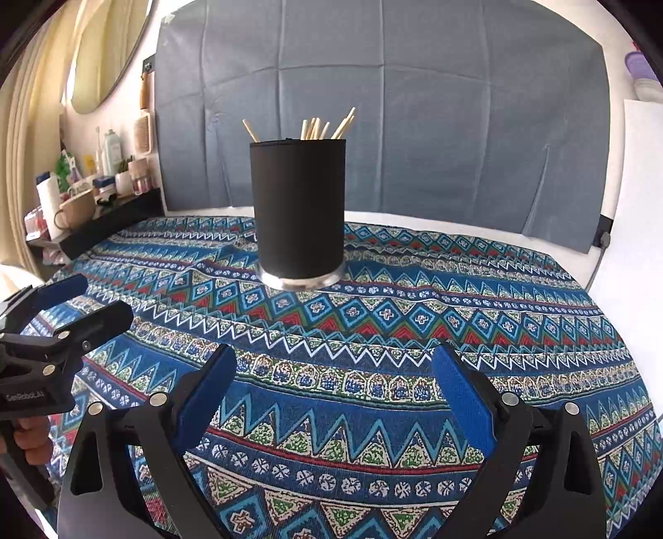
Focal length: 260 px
Operator: Calculate the distance from the spot at pixel column 196, row 91 to the black holder at column 299, row 212. A rough figure will do.
Robot: Around 500 mm.
Operator: For the black holder at column 299, row 212 and the spot at pixel column 358, row 411, how much farther from the camera is the first? A rough figure will do.
Robot: Around 91 mm.
Operator: Compute the depth of the tablecloth at column 414, row 332 in camera coordinates. A rough figure will do.
Robot: Around 235 mm.
Operator: From the camera's point of view, is the spot at pixel column 204, row 168 more than 1000 mm away? Write 1 for yes and 0 for no.
Robot: 0
Operator: Determine the additional camera distance of the spot at pixel column 196, row 91 over the spot at pixel column 489, row 310. A rough figure will do.
Robot: Around 165 mm.
Operator: In this picture, how far from the camera is the grey backdrop at column 414, row 104? A rough figure will do.
Robot: Around 377 mm.
Operator: Of the spot at pixel column 215, row 437 and the spot at pixel column 297, row 206, which one is farther from the camera?
Robot: The spot at pixel column 297, row 206.
